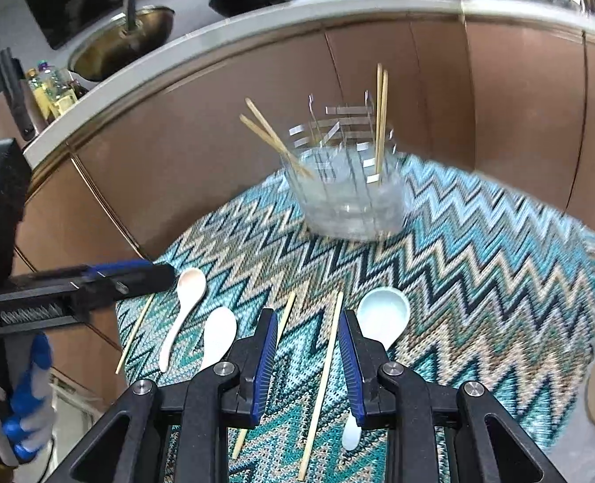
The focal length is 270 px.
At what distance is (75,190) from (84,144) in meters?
0.09

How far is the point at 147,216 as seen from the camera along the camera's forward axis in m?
0.50

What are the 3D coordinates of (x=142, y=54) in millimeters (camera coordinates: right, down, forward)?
(-416, -499, 506)

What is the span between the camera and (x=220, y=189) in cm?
54.8

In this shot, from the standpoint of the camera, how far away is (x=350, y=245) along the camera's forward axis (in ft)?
1.13

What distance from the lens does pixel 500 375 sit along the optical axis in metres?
0.16

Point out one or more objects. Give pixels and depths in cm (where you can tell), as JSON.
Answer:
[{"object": "pink spoon", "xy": [186, 305], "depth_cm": 34.5}, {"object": "clear utensil holder", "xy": [345, 185]}, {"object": "zigzag-patterned table", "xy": [477, 256], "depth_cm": 26.2}, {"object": "pale blue spoon", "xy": [383, 315], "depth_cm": 24.1}, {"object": "white spoon", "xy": [218, 335], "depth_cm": 28.7}]

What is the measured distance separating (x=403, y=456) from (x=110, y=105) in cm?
56.0

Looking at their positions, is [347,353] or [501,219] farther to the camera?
[501,219]

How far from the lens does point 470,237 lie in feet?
0.94

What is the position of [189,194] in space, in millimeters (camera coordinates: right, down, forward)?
(-221, -97, 520)

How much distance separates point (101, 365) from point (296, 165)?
29.19 inches

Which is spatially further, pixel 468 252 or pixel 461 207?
pixel 461 207

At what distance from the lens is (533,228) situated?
0.832 ft

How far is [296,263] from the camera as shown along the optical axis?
35.0 cm

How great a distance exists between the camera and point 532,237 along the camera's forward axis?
244 mm

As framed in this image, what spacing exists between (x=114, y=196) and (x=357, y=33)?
2.098 ft

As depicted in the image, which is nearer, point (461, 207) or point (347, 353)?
point (347, 353)
